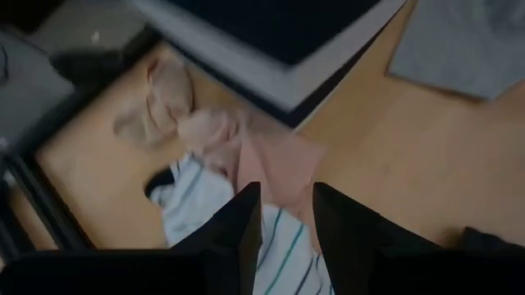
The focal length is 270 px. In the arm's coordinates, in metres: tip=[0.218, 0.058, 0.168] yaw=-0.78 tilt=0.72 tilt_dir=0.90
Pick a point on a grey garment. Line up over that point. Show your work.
Grey garment: pixel (467, 45)
Going straight down, the gripper lands at: (290, 224)
Error right in the picture ≈ 0.218 m
Error up in the picture ≈ 0.209 m
Picture right, in the arm's axes = (cos(yaw), sin(yaw)) = (cos(-0.78), sin(-0.78)) = (0.711, -0.703)
Picture up, in the arm's axes = (-sin(yaw), cos(yaw)) = (0.703, 0.711)
Move = error right * picture right + error up * picture up = 0.218 * (0.711, -0.703) + 0.209 * (0.703, 0.711) = (0.302, -0.005) m
Goal = tip + move = (0.218, 0.058) + (0.302, -0.005) = (0.520, 0.053) m
Distance to move = sqrt(0.302^2 + (-0.005)^2) = 0.302 m
Lined up before the move (within 0.02 m)? 0.302 >= 0.02, so no
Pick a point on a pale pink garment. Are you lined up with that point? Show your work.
Pale pink garment: pixel (271, 160)
Going straight down, the gripper lands at: (290, 224)
Error right in the picture ≈ -0.019 m
Error up in the picture ≈ 0.074 m
Picture right, in the arm's axes = (cos(yaw), sin(yaw)) = (cos(-0.78), sin(-0.78)) = (0.711, -0.703)
Picture up, in the arm's axes = (-sin(yaw), cos(yaw)) = (0.703, 0.711)
Move = error right * picture right + error up * picture up = -0.019 * (0.711, -0.703) + 0.074 * (0.703, 0.711) = (0.039, 0.066) m
Goal = tip + move = (0.218, 0.058) + (0.039, 0.066) = (0.257, 0.124) m
Distance to move = sqrt(0.039^2 + 0.066^2) = 0.077 m
Lined up (within 0.02 m)? 0.077 >= 0.02, so no
